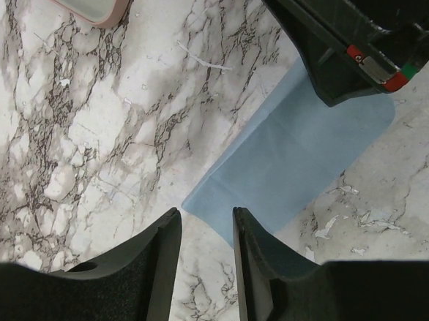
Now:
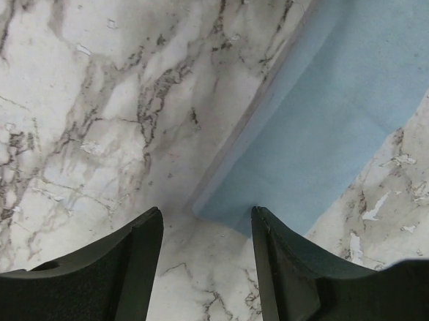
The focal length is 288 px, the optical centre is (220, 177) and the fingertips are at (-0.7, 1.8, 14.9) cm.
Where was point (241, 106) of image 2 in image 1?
[218, 140]
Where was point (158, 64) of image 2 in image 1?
[168, 110]
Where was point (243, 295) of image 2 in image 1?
[219, 285]
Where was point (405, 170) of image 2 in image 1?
[349, 199]
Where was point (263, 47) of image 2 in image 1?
[233, 101]
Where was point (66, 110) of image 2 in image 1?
[115, 136]
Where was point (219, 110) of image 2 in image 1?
[205, 142]
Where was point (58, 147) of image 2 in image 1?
[108, 158]
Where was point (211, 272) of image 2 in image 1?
[196, 260]
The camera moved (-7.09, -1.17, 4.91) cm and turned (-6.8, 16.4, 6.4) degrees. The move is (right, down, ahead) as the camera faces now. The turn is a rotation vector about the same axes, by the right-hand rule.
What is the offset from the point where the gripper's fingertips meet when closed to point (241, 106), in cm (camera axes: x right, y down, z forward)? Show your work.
Same point in image 1: (218, 140)
Lens distortion: small
Without the rotation = (218, 140) rotated by (6.8, -16.4, -6.4) degrees = (126, 107)
Parallax in x = 126 - 241 = -115 px
Pixels from centre = 126 - 220 = -94 px
Depth = (focal length · move right - pixels from centre · move ahead) / parallax = (288 · (-7.09) - (-94) · 4.91) / (-115) = (-2041.92 - (-461.54)) / (-115) = -1580.38 / (-115) = 13.7 cm
Right of the camera = (x - centre x) · depth / focal length = (241 - 220) · 13.7 / 288 = 1.0 cm
Down from the camera = (y - centre y) · depth / focal length = (106 - 177) · 13.7 / 288 = -3.4 cm
From the fingertips = (right, down, depth) - fingertips = (1.0, -3.4, 13.7) - (-0.7, 1.8, 14.9) = (1.7, -5.2, -1.2) cm
Between the fingers? no
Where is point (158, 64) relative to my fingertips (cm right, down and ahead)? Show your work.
Same point in image 1: (168, 110)
Lens distortion: small
Without the rotation = (168, 110) rotated by (6.8, -16.4, -6.4) degrees = (61, 75)
Parallax in x = 61 - 158 = -97 px
Pixels from centre = 61 - 220 = -159 px
Depth = (focal length · move right - pixels from centre · move ahead) / parallax = (288 · (-7.09) - (-159) · 4.91) / (-97) = (-2041.92 - (-780.69)) / (-97) = -1261.23 / (-97) = 13.0 cm
Right of the camera = (x - centre x) · depth / focal length = (158 - 220) · 13.0 / 288 = -2.8 cm
Down from the camera = (y - centre y) · depth / focal length = (64 - 177) · 13.0 / 288 = -5.1 cm
From the fingertips = (right, down, depth) - fingertips = (-2.8, -5.1, 13.0) - (-0.7, 1.8, 14.9) = (-2.1, -6.9, -1.9) cm
Between the fingers? no
